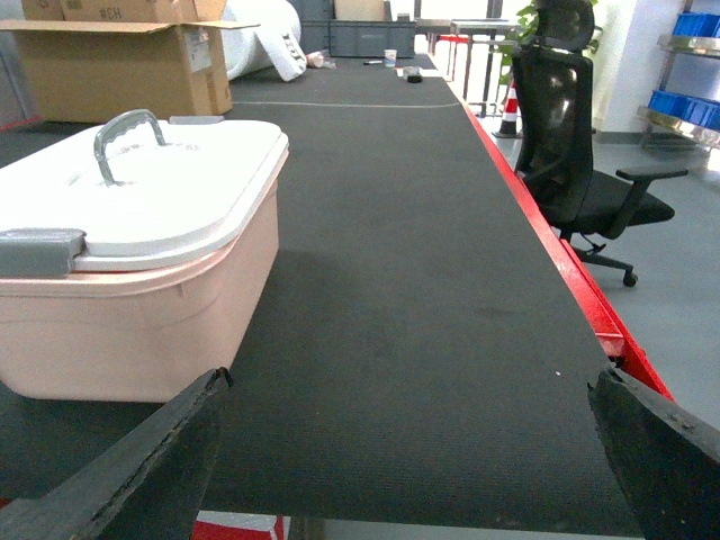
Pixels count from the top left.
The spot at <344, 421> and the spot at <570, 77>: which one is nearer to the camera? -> the spot at <344, 421>
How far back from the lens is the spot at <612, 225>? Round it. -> ~167 centimetres
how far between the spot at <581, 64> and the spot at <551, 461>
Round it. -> ~139 centimetres
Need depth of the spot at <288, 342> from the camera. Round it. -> ~45 centimetres
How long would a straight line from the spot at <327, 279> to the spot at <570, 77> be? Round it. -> ~127 centimetres
